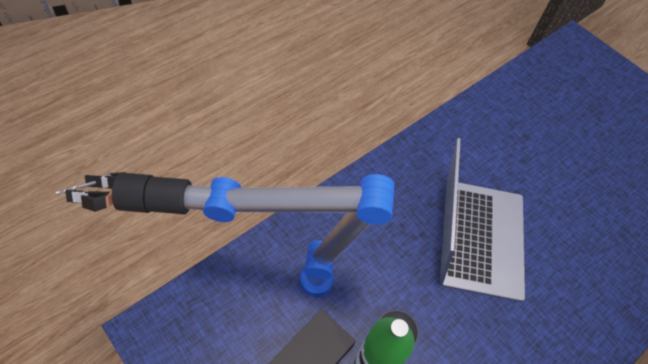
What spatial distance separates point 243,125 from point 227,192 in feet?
4.91

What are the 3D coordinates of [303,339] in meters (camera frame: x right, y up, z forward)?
(-0.046, -0.354, 1.186)

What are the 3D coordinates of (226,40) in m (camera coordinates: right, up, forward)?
(-0.506, 0.736, 2.756)

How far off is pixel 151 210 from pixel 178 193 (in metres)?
0.07

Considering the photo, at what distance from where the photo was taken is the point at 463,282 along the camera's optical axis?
1325 millimetres

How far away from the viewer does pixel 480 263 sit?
1.35 m

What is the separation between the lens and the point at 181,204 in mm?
1016

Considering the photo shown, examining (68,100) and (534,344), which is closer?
(534,344)

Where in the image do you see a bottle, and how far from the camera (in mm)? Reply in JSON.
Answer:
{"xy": [387, 343], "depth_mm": 970}

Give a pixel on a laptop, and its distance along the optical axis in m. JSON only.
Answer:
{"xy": [482, 239], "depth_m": 1.392}

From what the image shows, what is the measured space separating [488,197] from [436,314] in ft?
1.24

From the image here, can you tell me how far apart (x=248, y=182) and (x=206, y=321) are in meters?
1.12

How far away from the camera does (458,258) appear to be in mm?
1359

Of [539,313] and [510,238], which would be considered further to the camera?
[510,238]

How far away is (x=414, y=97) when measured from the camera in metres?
2.65

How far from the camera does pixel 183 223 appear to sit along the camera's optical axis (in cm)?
218.4

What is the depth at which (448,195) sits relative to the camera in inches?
54.82

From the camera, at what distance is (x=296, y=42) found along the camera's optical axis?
109.74 inches

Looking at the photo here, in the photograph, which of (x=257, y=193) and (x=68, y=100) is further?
(x=68, y=100)
